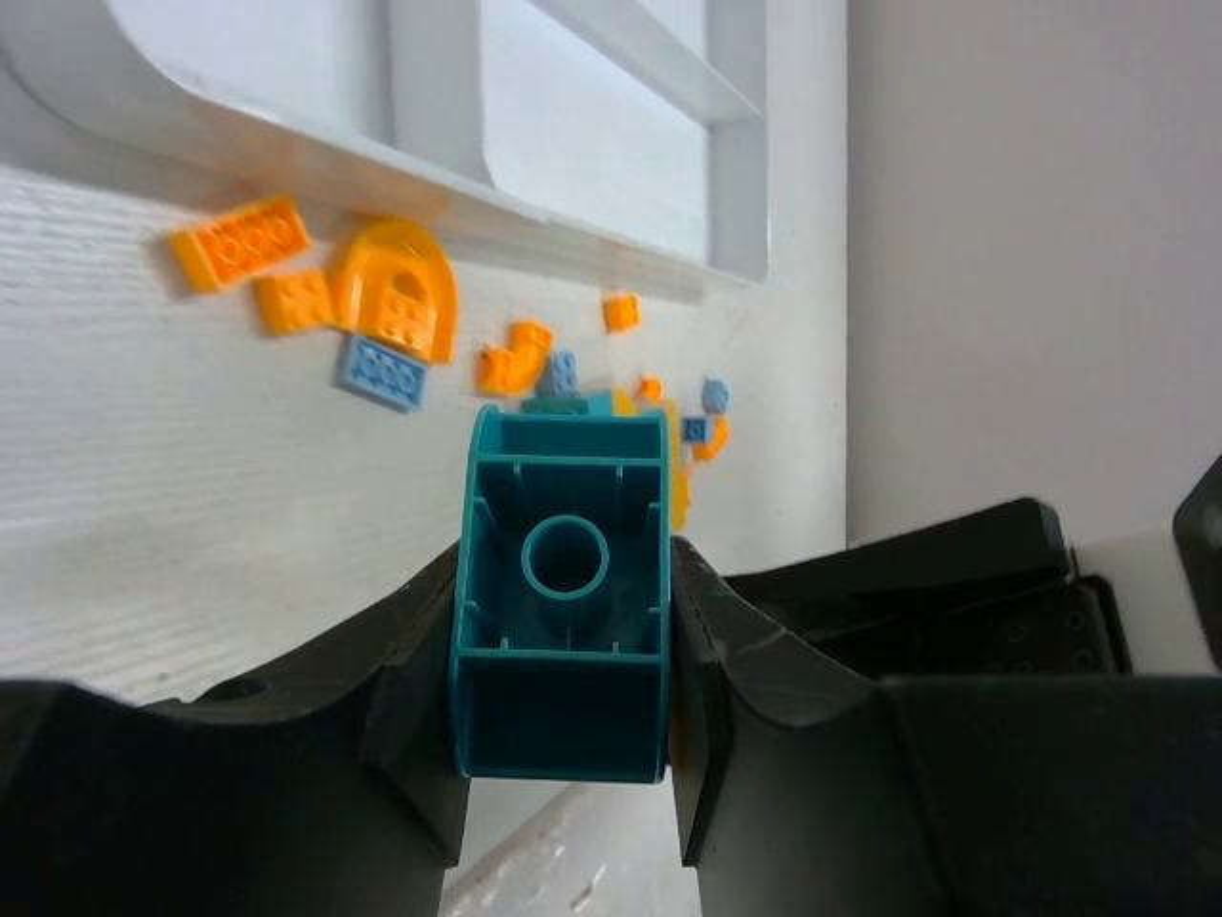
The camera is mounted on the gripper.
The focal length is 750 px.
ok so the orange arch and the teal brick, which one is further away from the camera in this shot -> the orange arch
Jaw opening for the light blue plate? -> 0.7in
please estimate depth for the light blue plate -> 9.4in
